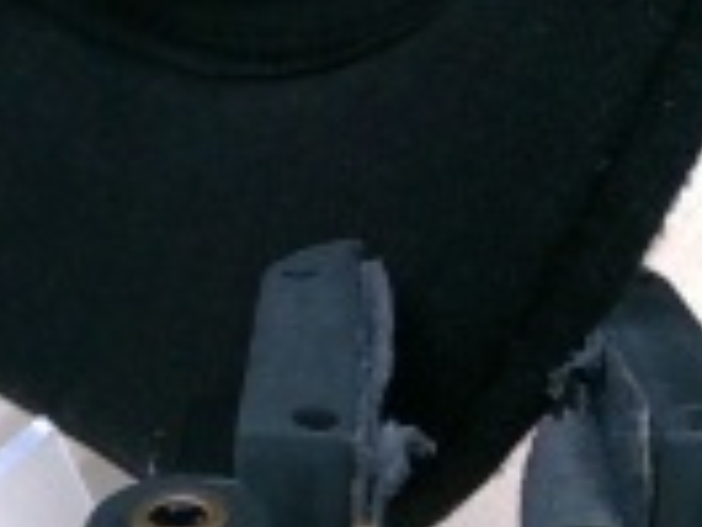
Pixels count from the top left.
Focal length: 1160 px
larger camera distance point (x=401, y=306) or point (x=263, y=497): point (x=401, y=306)
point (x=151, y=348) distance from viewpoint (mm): 148
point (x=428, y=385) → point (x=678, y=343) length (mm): 22
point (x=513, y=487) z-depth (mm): 245
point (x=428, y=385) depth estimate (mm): 101
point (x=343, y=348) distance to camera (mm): 90
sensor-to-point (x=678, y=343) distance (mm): 89
